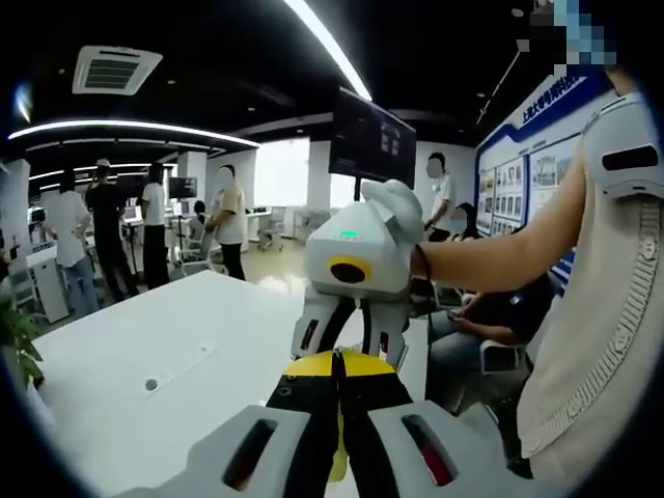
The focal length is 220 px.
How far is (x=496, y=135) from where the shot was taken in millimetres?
2431

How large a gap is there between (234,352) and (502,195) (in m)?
3.402

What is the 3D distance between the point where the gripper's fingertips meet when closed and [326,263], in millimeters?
47

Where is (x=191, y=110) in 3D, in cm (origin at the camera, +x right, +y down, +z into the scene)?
(-268.9, -257.3, 280.3)

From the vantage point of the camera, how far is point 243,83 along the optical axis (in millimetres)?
2325

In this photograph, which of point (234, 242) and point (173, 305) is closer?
point (173, 305)

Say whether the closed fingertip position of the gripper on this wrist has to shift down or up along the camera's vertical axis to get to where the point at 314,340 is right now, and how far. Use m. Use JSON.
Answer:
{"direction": "down", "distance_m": 0.025}

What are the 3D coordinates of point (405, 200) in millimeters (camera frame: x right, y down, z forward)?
(50, -35, 150)

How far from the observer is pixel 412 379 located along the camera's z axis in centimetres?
47.6

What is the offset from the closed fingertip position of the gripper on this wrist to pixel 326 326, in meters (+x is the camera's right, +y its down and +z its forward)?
(-0.006, 0.013, 0.048)

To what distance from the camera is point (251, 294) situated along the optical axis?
0.921 meters

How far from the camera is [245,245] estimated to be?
4389mm

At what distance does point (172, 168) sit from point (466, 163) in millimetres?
8241

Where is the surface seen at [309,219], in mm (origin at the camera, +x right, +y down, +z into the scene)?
(-625, -699, 5136)

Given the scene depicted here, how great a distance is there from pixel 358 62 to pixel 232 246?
2.718 meters

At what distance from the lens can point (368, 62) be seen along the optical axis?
6.497 feet

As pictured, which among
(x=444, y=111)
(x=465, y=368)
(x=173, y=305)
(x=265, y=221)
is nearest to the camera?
(x=173, y=305)

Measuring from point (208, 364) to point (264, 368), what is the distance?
0.162m

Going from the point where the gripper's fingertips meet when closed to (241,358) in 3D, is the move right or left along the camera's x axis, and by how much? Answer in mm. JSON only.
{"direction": "left", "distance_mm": 262}

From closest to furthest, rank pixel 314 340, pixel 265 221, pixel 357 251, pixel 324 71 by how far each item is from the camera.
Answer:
pixel 357 251 < pixel 314 340 < pixel 324 71 < pixel 265 221

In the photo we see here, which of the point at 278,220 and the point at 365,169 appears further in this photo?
the point at 278,220

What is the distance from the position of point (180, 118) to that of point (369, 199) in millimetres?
4916

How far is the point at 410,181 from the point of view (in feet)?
3.632

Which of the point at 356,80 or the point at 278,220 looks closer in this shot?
the point at 356,80

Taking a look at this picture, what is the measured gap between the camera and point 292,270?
361.2 centimetres

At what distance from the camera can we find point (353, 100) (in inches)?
28.30

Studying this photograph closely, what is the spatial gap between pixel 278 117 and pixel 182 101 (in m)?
2.108
